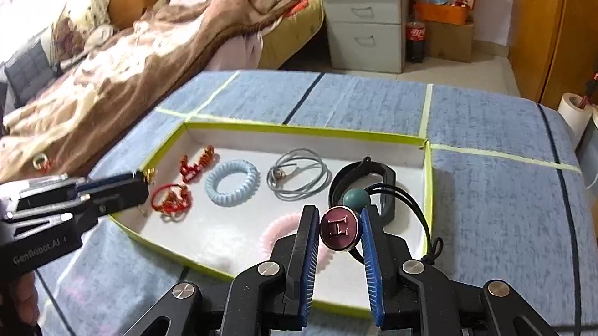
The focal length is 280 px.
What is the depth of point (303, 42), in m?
1.21
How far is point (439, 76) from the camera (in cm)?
134.9
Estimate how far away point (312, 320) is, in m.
0.16
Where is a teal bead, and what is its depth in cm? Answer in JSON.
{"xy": [355, 199], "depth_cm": 12.7}
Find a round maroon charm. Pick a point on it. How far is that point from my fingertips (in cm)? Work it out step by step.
Where the fingertips would meet: pixel (339, 221), depth ≈ 12.9 cm
Round maroon charm: pixel (338, 229), depth ≈ 11.1 cm
Ahead = object depth - fingertip depth = 11.1 - 12.9 = -1.8 cm
Right of the fingertips ≈ -0.1 cm
Down from the fingertips ≈ -0.2 cm
Straight-line distance = √(ahead² + right² + down²) = √((-1.8)² + (-0.1)² + (-0.2)²) = 1.8 cm
